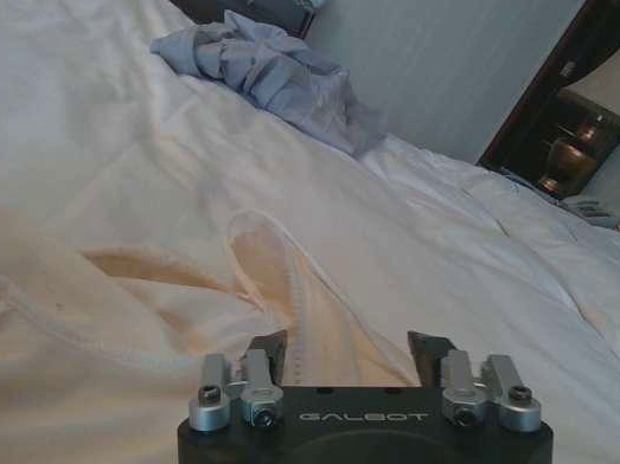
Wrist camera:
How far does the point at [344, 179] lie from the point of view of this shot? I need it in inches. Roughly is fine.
26
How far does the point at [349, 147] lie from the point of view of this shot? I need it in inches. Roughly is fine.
33
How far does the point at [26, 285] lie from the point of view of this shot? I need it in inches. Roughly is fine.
8
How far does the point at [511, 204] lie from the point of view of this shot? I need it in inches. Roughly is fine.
42
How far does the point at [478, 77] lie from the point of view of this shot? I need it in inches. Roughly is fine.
128
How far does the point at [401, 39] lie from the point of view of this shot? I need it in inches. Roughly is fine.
124
